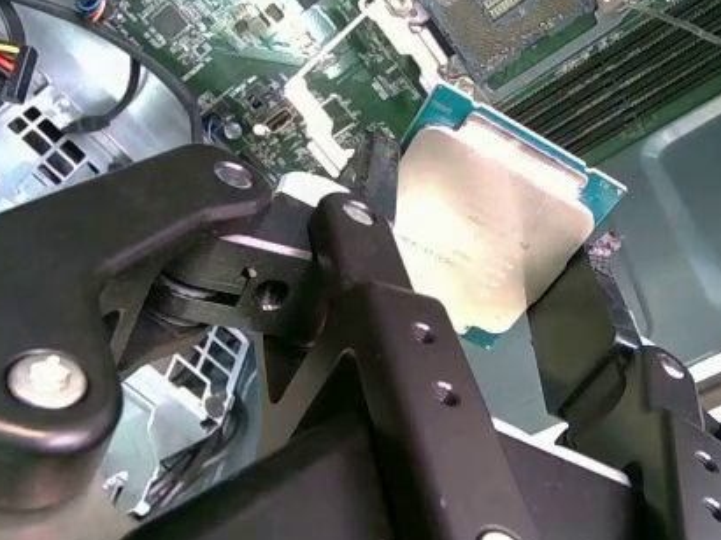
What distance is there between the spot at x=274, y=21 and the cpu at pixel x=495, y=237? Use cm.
19.2 centimeters
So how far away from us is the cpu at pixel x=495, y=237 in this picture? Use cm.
14.5 centimeters
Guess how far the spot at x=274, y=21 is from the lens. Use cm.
29.7 centimeters
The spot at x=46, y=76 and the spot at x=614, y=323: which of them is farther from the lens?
the spot at x=46, y=76
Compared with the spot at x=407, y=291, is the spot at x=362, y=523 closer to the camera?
yes
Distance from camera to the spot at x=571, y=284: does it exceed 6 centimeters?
yes
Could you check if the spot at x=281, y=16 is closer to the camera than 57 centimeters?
yes
